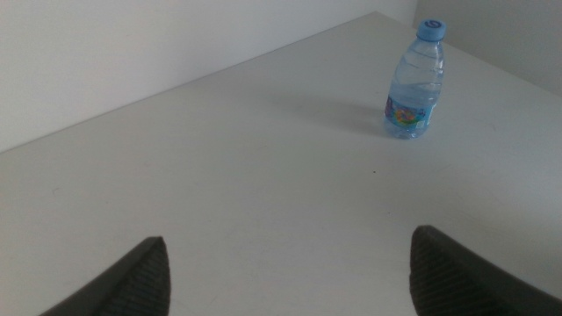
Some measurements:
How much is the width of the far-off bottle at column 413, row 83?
~63 millimeters
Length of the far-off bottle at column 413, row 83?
~165 millimeters
